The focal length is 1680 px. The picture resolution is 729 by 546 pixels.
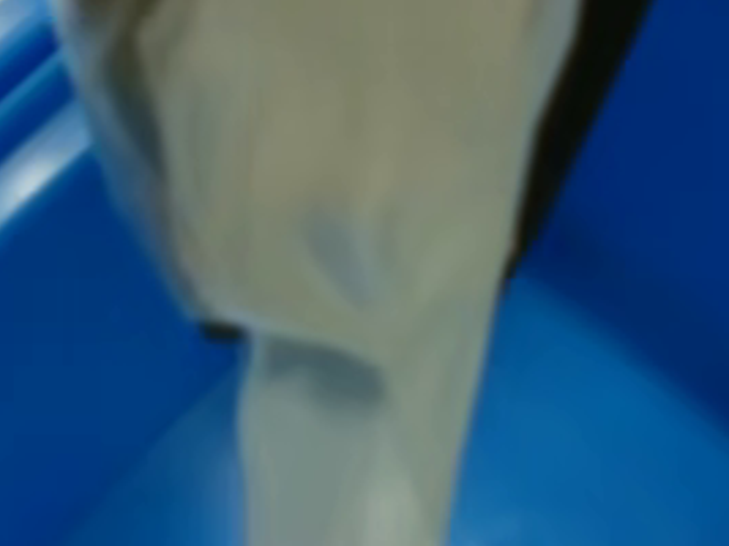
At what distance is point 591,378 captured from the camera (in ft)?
1.090

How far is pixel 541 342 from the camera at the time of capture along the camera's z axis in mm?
335

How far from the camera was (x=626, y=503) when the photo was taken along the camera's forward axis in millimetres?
322

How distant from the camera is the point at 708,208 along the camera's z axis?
0.994 ft

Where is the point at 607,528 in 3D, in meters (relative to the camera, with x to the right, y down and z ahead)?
(0.046, 0.048, 0.319)

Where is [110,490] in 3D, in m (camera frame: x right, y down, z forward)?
(-0.048, 0.041, 0.318)

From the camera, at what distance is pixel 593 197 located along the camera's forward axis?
33.0 cm

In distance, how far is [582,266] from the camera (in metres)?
0.341

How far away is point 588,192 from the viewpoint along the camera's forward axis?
0.329 meters

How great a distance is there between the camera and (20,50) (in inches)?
8.79

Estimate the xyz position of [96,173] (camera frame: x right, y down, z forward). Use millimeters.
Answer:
(-36, -13, 226)

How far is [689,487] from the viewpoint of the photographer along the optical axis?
32.4 centimetres

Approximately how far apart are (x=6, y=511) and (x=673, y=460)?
0.127 m
